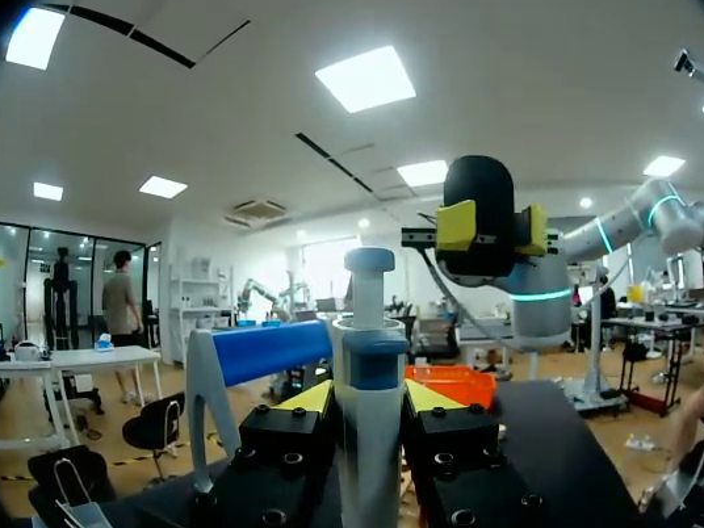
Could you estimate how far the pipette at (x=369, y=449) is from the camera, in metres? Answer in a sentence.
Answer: The distance from the camera to the pipette at (x=369, y=449) is 0.08 m.
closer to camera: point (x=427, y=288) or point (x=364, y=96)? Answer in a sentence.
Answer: Looking at point (x=427, y=288) and point (x=364, y=96), the camera sits closer to point (x=364, y=96).
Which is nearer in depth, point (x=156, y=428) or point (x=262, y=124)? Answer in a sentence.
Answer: Out of point (x=156, y=428) and point (x=262, y=124), closest to the camera is point (x=156, y=428).
